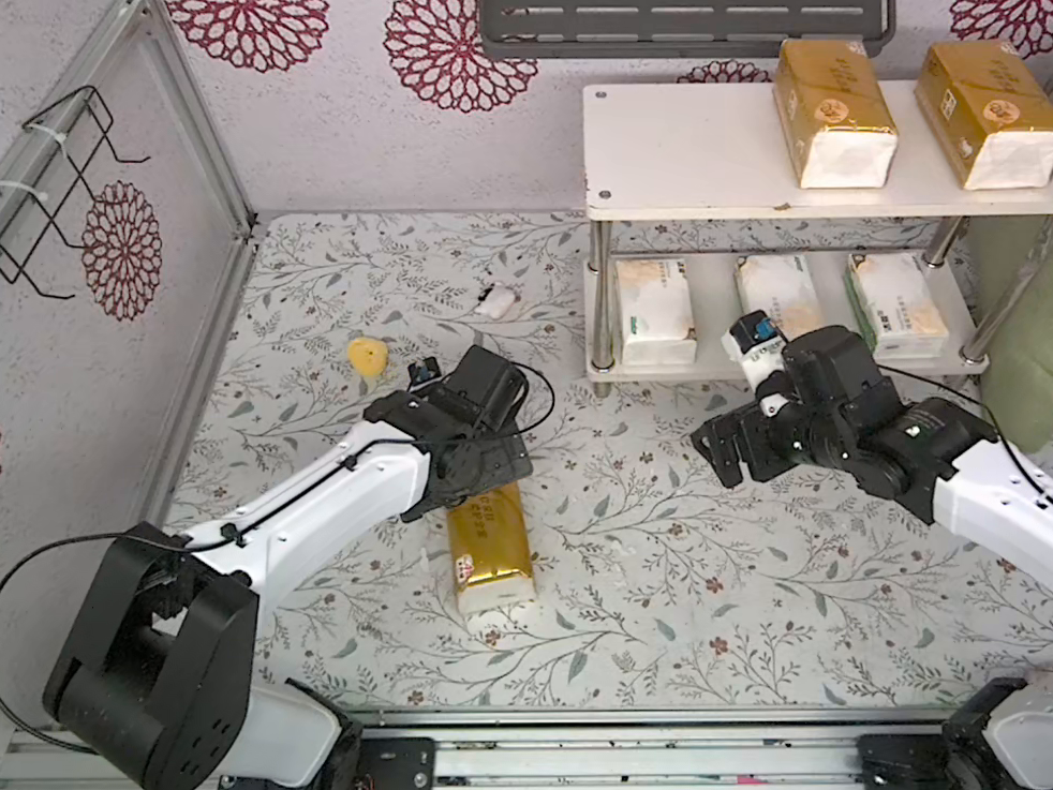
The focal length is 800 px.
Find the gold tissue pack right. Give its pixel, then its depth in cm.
(997, 127), 72.1 cm
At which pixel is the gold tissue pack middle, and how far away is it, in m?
(838, 116), 0.727 m
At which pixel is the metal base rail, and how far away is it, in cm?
(743, 787), 76.5 cm
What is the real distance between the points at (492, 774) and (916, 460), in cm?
51.7
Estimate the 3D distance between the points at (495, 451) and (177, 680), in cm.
40.0
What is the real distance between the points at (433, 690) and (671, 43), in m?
0.763
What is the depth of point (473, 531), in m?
0.840
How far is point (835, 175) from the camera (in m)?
0.759
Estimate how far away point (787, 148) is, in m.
0.821
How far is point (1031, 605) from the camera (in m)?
0.867
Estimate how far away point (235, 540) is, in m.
0.472
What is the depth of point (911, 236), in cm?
122.0
